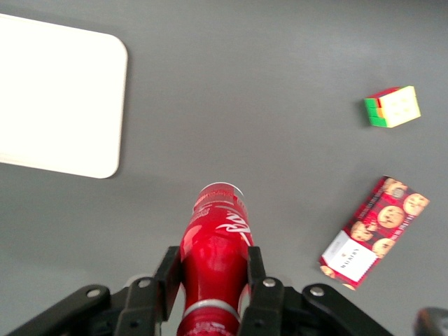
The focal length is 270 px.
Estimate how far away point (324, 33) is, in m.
0.488
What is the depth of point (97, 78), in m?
0.499
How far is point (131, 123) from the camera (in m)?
0.521
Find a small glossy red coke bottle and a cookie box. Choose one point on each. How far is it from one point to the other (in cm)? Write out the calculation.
Small glossy red coke bottle: at (217, 239), depth ≈ 16.4 cm
Cookie box: at (376, 225), depth ≈ 53.8 cm
Difference across the image ≈ 31.5 cm
Depth difference = 53.8 − 16.4 = 37.4 cm
Distance = √(difference across the image² + depth difference²) = √(31.5² + 37.4²) = 48.9 cm
